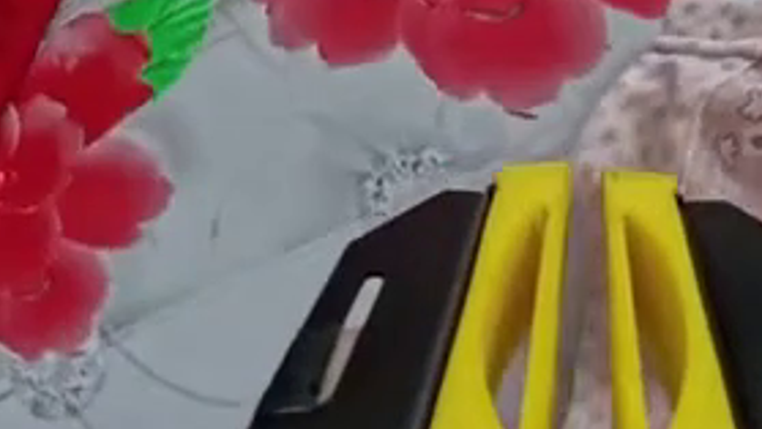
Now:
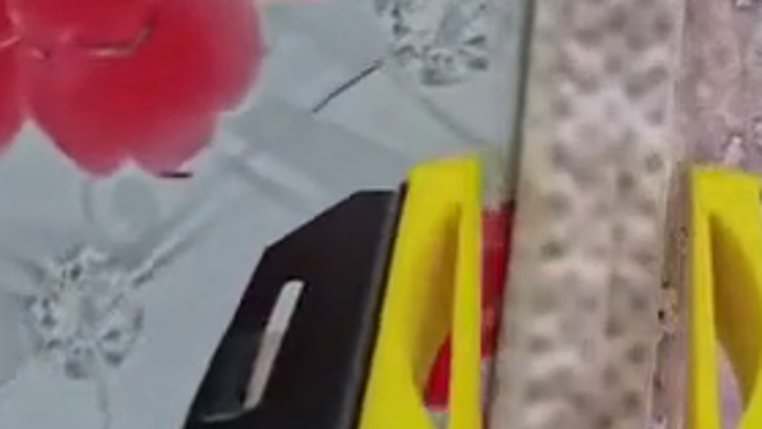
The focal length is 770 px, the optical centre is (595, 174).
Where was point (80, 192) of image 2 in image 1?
[436, 108]
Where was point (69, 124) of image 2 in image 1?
[437, 57]
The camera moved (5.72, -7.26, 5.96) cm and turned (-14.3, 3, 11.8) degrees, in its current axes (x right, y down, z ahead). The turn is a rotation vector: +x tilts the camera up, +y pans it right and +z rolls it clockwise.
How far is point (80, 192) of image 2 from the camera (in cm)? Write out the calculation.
Same point in image 1: (436, 108)
Lens distortion: too large to triangulate
Depth by eye ≈ 16.8 cm
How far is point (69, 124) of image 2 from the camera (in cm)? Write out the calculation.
Same point in image 1: (437, 57)
Lens distortion: too large to triangulate
Depth by eye ≈ 16.9 cm
